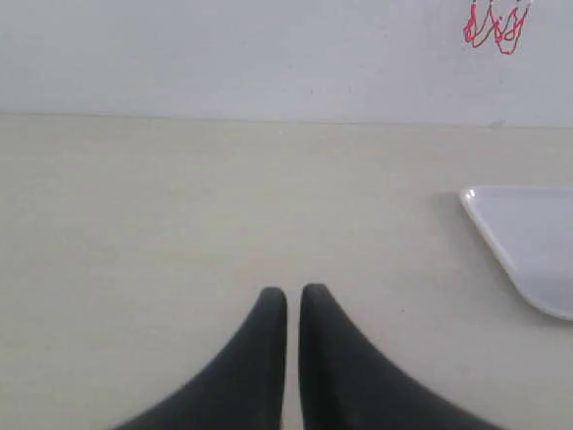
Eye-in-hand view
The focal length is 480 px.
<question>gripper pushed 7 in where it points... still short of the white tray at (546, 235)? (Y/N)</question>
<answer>Y</answer>
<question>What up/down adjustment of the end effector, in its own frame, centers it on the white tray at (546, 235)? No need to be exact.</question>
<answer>11 cm down</answer>
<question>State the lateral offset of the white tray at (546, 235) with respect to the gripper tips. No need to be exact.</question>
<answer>24 cm right</answer>
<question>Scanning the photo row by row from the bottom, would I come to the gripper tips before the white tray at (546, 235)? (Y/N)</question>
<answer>Y</answer>
